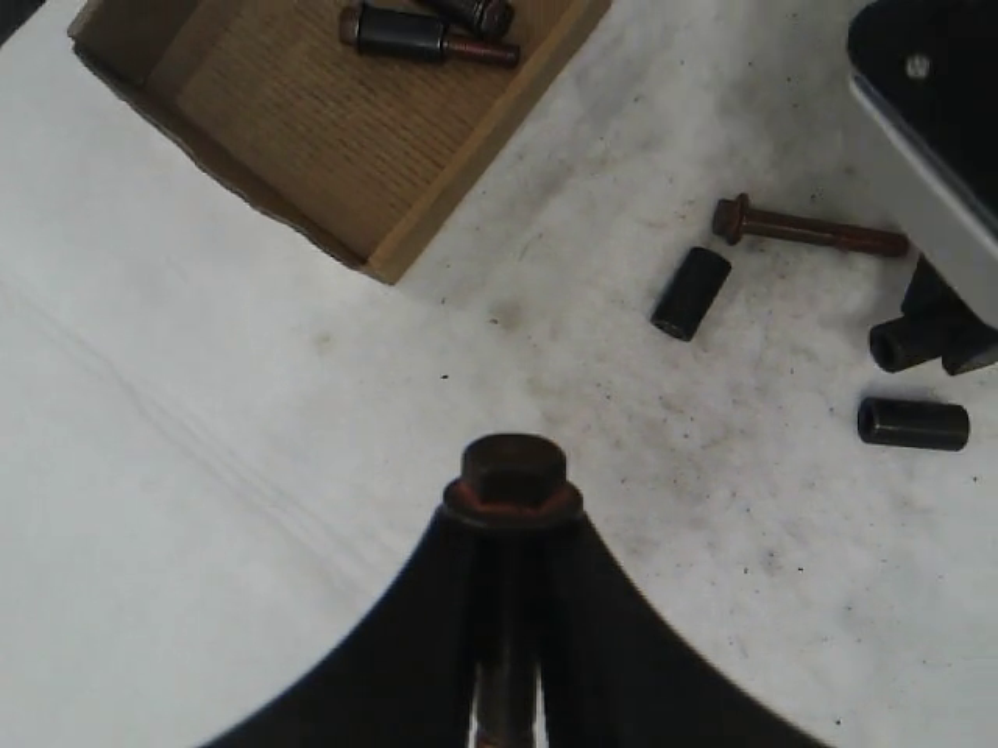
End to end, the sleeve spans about 1.4 inches.
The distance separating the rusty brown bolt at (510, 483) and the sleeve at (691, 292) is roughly 8.1 inches.
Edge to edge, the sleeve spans 0.7 inches.
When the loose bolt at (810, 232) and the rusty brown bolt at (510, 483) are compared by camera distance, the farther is the loose bolt.
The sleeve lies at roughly 11.6 inches from the camera.
